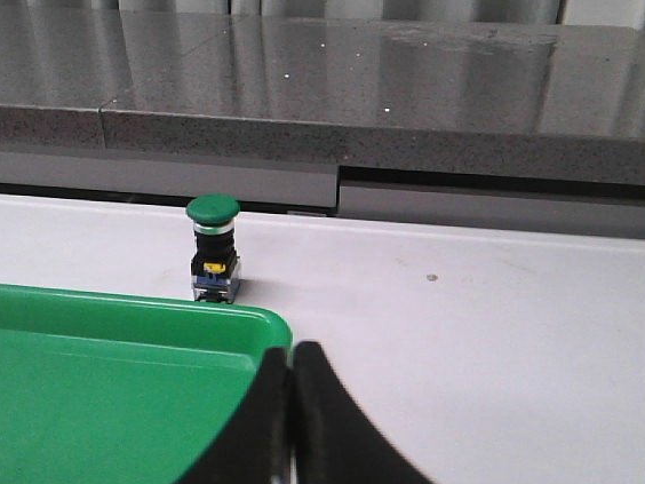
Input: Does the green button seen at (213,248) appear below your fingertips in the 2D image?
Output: no
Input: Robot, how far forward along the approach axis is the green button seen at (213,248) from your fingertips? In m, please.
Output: 0.28
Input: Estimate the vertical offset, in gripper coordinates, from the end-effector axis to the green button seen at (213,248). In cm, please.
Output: 8 down
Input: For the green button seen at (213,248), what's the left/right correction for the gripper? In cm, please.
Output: 6 to the left
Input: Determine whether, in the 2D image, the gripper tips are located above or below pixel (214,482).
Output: above
